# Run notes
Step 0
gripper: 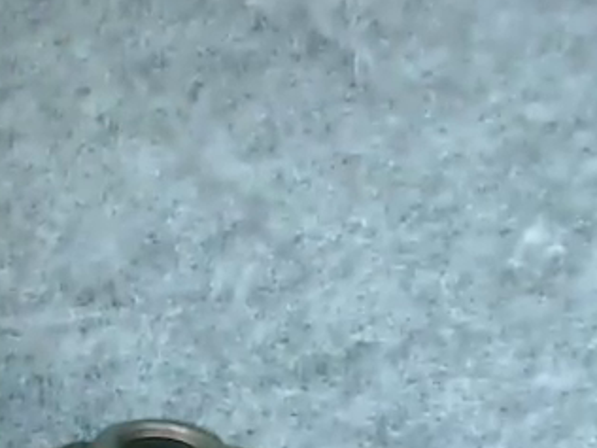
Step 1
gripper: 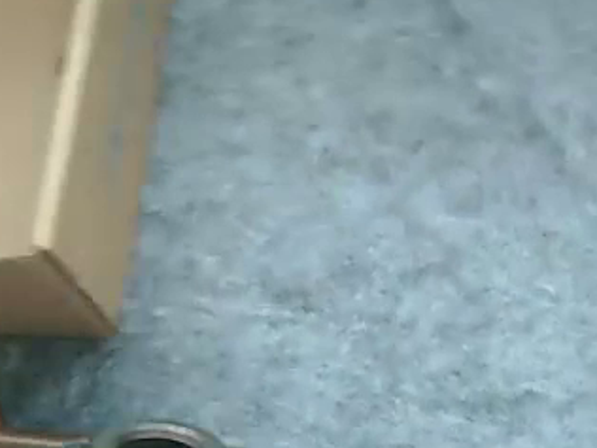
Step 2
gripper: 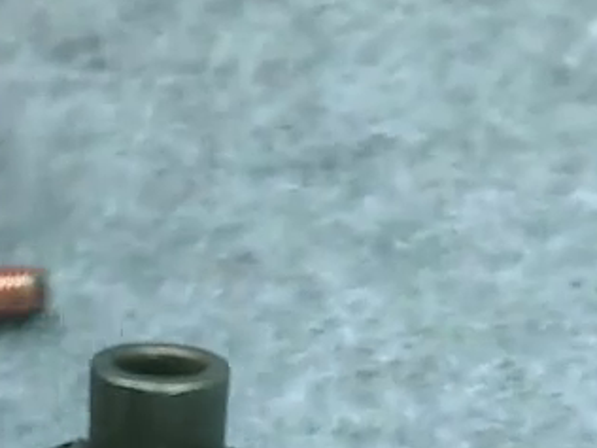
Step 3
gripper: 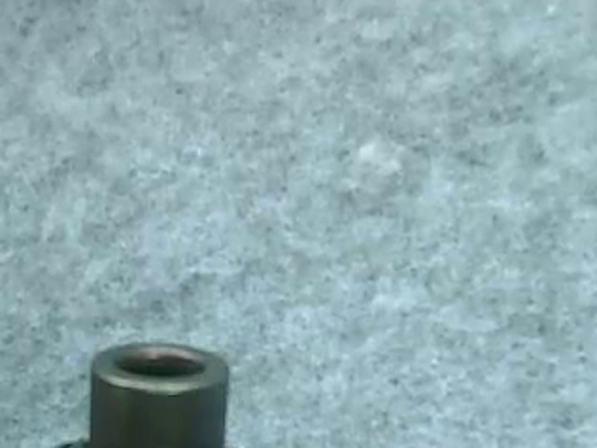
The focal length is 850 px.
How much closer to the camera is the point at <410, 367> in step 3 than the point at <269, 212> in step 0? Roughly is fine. 4 cm
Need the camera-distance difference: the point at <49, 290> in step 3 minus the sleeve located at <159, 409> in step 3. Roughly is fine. ~7 cm
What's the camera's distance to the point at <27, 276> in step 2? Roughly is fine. ~15 cm
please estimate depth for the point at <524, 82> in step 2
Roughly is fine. ~16 cm
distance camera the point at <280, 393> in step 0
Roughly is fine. ~18 cm
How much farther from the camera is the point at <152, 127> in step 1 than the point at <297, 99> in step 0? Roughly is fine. 5 cm
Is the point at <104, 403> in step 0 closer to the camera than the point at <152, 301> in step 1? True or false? True
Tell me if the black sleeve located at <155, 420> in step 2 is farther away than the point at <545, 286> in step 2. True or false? False
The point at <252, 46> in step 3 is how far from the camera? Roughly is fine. ~18 cm
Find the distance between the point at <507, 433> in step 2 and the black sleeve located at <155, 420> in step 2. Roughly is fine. ~7 cm
